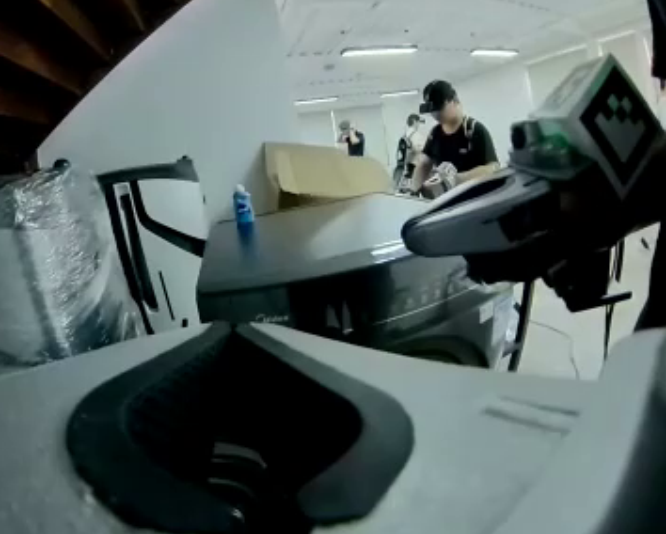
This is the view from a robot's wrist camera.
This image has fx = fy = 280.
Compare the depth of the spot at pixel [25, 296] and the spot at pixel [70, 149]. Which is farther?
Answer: spot at pixel [70, 149]
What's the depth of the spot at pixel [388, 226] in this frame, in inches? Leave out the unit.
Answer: 24.1
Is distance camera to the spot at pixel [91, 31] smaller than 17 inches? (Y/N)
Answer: N.
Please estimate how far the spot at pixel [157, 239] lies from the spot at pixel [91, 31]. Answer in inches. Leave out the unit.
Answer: 44.2
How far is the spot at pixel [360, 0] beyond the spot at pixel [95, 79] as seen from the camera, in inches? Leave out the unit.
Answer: 42.4
